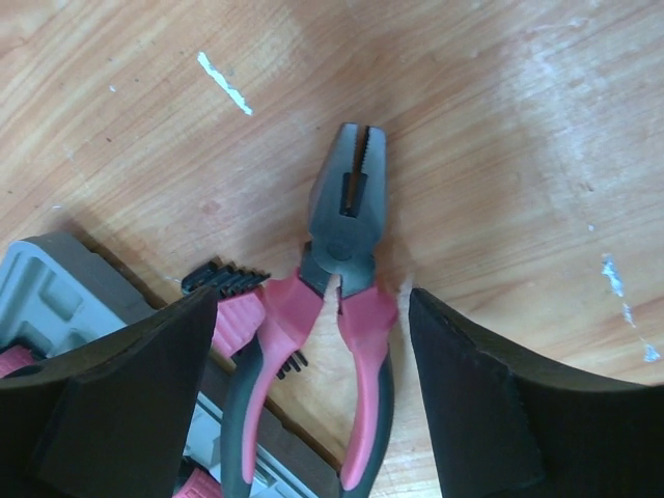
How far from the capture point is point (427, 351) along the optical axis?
0.123m

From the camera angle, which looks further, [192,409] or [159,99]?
[159,99]

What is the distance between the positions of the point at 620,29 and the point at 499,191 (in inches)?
1.97

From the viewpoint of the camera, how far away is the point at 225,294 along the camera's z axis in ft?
0.568

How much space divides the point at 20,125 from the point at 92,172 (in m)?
0.038

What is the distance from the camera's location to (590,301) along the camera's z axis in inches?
5.24

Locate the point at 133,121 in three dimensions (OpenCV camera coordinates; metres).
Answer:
(-0.076, -0.048, 0.155)

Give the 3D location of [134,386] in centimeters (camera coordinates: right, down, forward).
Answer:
(-4.3, 3.1, 8.7)

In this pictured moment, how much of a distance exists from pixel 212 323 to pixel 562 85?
0.134 m

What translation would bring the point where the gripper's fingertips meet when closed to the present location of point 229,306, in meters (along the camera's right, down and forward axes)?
(-0.036, 0.006, 0.022)

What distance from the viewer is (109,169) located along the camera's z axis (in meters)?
0.168

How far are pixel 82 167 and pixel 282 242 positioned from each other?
9.4cm

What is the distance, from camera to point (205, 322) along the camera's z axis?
137mm

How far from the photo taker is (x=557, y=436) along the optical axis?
2.17 inches

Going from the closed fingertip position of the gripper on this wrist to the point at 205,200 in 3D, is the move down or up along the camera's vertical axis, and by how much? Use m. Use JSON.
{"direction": "up", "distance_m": 0.038}

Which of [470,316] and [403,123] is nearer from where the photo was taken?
[403,123]

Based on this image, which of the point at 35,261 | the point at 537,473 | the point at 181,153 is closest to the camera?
the point at 537,473

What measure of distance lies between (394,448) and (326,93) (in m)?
0.157

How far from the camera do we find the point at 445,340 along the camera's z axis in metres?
0.105

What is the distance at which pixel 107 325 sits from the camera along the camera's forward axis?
172 millimetres

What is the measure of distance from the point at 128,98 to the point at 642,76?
165mm

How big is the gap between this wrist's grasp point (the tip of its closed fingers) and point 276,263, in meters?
0.024

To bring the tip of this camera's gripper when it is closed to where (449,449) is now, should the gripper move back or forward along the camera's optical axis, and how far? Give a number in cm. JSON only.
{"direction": "back", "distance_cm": 4.7}

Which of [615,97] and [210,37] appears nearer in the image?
[615,97]

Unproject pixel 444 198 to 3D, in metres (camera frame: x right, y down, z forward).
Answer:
(0.038, -0.016, 0.133)

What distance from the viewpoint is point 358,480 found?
0.160m

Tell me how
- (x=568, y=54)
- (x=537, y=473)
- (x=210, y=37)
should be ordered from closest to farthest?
1. (x=537, y=473)
2. (x=568, y=54)
3. (x=210, y=37)
